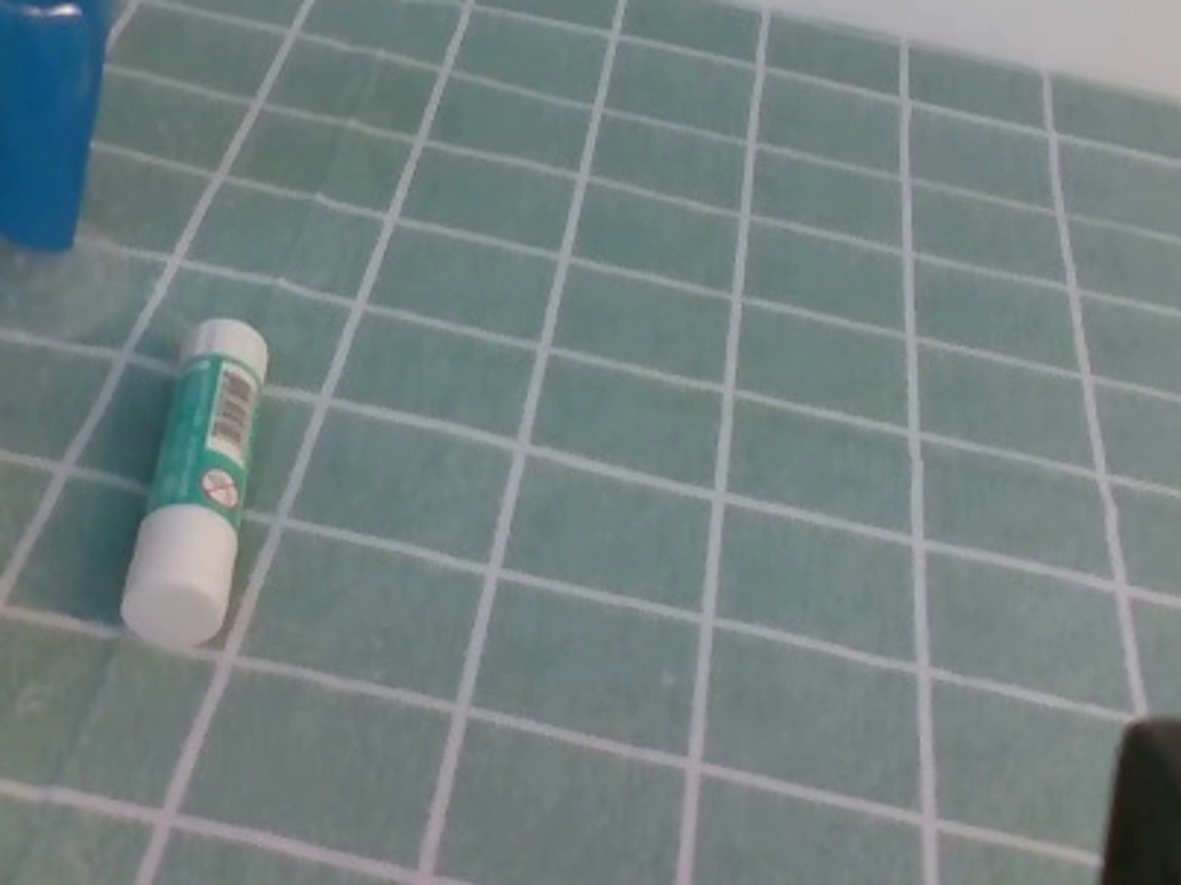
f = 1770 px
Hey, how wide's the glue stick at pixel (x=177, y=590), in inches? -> The real-world width of the glue stick at pixel (x=177, y=590) is close to 0.7in.
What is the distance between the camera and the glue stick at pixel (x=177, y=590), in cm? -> The glue stick at pixel (x=177, y=590) has a depth from the camera of 35.3cm.
